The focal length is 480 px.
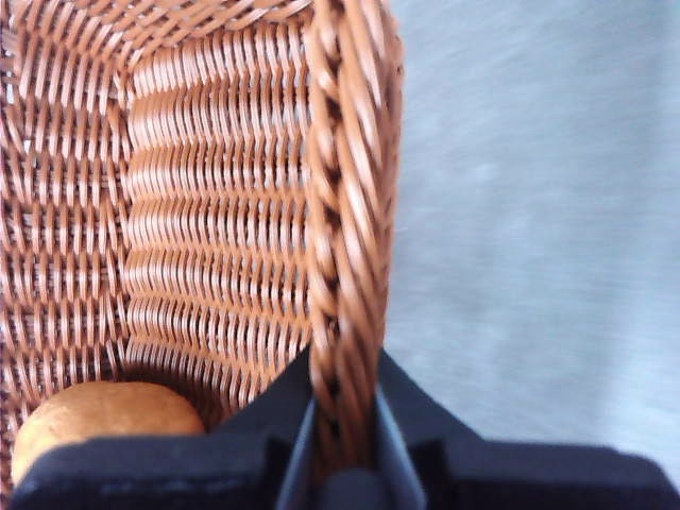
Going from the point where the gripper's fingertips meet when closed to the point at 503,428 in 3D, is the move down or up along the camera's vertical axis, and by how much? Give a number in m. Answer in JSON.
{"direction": "down", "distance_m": 0.057}

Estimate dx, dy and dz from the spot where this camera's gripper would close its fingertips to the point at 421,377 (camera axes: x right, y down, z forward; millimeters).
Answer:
(38, 39, 117)

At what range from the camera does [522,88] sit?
0.257 meters

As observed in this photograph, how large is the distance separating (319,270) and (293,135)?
8.4cm

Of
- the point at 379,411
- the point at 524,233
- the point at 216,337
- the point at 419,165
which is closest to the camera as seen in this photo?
the point at 379,411

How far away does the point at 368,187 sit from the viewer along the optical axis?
0.095m

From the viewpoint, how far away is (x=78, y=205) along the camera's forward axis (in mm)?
219

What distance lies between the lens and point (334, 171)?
0.324 feet

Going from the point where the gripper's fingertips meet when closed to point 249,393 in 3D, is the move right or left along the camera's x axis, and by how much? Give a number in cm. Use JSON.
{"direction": "left", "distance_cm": 3.7}

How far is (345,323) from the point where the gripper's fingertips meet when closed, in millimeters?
39

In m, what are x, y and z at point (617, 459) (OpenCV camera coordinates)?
(0.032, 0.024, 0.057)

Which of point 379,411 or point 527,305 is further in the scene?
point 527,305

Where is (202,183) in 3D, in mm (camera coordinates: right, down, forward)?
(-59, -28, 193)

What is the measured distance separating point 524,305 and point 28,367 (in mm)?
227

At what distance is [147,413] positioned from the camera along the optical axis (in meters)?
0.182

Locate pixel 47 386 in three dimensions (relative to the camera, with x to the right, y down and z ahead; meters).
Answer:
(-0.132, 0.058, 0.210)

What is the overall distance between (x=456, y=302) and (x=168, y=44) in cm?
18.0

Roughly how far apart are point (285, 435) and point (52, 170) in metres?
0.192

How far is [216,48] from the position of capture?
187 mm

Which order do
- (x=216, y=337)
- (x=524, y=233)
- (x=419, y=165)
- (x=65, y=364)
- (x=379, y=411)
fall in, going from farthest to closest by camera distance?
(x=419, y=165) > (x=524, y=233) > (x=65, y=364) > (x=216, y=337) > (x=379, y=411)

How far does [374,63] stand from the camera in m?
0.094

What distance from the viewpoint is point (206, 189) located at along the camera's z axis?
7.57 inches

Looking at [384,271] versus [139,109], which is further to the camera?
[139,109]

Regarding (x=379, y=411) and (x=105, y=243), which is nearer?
(x=379, y=411)

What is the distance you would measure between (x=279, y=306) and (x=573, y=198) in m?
0.155

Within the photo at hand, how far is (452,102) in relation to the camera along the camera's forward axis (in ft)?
0.900

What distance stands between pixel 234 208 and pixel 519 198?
0.146m
